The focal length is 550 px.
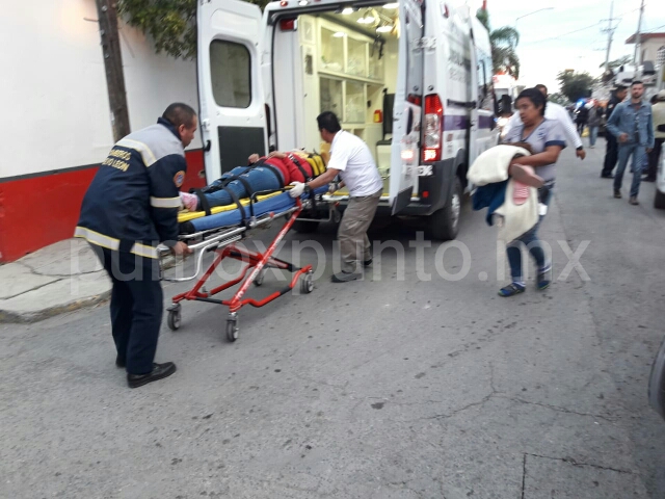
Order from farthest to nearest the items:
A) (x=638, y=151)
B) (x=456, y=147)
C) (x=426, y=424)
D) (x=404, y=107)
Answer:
(x=638, y=151)
(x=456, y=147)
(x=404, y=107)
(x=426, y=424)

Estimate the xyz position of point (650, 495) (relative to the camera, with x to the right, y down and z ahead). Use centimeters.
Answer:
(137, 105, 234)

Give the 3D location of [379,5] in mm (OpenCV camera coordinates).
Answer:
(494, -2547, 5703)

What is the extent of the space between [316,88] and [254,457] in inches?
220

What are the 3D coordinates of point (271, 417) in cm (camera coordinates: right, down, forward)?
(-34, 94, 307)

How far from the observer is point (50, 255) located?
627 cm

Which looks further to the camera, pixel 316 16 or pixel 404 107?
pixel 316 16

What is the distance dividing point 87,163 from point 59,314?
8.80ft

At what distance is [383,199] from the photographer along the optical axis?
19.0 feet

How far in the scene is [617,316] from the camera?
427 centimetres

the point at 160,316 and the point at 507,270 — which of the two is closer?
the point at 160,316

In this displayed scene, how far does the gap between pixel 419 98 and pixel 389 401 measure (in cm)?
339

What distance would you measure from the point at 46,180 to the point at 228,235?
142 inches

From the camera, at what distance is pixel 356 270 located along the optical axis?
5492mm

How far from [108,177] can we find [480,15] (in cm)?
2728

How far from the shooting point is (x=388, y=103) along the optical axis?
10000 mm

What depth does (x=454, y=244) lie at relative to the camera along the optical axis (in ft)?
21.6

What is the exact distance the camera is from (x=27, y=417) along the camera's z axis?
3209 mm

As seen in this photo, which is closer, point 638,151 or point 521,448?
point 521,448

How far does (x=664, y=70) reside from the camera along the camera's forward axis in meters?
12.5

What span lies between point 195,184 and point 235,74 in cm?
299

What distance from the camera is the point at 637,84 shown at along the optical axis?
8.15 m

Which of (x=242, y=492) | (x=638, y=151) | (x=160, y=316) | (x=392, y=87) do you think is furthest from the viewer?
(x=392, y=87)
